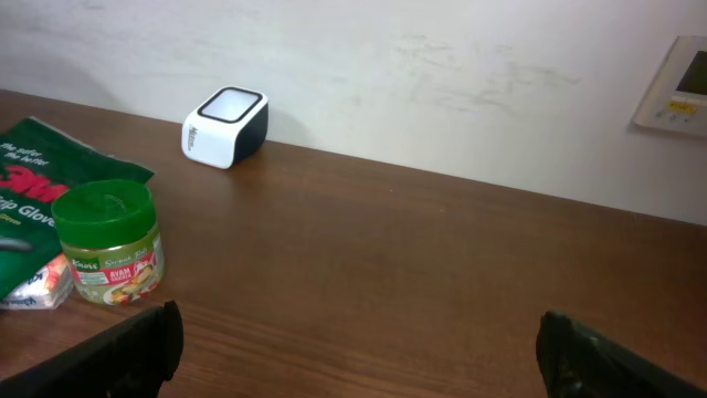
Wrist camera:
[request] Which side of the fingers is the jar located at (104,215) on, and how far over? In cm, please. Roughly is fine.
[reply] That's 18 cm to the left.
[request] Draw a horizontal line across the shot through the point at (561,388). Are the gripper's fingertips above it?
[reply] Yes.
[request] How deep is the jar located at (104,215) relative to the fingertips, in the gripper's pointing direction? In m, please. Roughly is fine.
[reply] Roughly 0.16 m.
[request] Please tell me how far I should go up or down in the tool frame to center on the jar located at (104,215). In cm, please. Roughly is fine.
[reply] The gripper should go 5 cm down.
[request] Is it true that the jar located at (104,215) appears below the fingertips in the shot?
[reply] No.
